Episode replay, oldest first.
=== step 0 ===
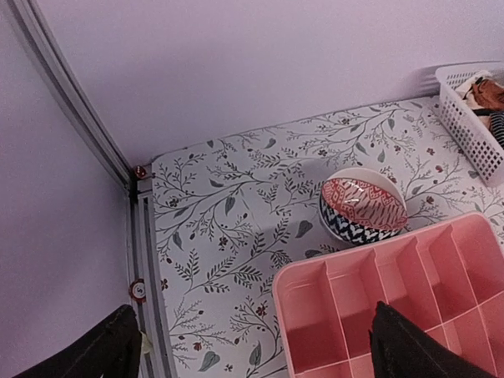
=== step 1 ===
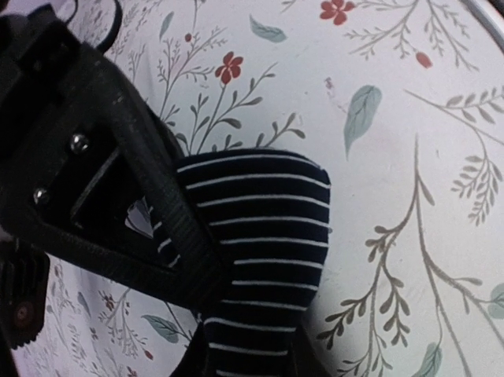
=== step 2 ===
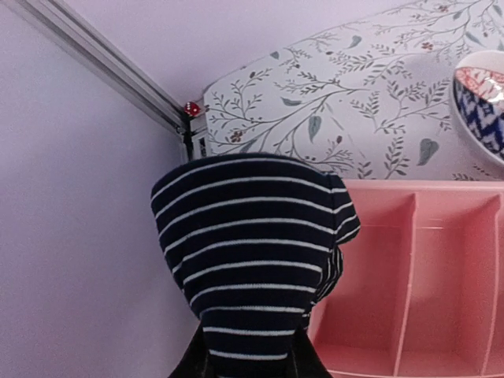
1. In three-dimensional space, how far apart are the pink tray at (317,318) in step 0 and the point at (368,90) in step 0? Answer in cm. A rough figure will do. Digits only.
41
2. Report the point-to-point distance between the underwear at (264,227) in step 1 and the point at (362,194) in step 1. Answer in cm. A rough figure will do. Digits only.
4
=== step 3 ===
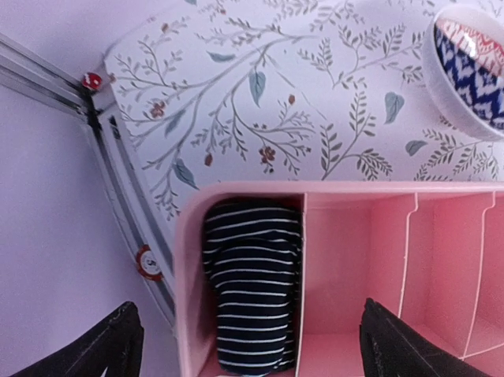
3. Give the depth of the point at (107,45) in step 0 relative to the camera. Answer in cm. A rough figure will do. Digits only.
30
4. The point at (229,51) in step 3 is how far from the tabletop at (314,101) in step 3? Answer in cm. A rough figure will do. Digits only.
9
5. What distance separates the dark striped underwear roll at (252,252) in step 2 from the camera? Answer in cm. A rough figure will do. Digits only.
7
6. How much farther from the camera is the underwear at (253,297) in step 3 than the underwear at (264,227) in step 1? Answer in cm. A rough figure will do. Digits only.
5
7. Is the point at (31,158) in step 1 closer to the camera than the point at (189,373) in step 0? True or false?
true
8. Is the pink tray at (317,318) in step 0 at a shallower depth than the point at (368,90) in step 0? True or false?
true
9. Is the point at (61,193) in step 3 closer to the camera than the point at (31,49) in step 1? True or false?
false
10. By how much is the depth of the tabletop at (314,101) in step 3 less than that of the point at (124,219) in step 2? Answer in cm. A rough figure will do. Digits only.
4
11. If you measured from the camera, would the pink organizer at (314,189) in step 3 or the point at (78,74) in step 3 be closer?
pink organizer at (314,189) in step 3
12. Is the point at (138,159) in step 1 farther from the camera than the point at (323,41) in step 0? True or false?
false
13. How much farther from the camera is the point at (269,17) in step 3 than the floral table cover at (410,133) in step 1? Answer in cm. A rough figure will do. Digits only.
13
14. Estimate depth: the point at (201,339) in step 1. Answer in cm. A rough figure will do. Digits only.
7
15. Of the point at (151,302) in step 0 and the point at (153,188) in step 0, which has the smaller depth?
point at (151,302) in step 0
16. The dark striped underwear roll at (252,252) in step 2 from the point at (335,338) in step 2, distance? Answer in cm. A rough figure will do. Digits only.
18
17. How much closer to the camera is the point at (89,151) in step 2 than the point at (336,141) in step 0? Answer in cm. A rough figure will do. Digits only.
25
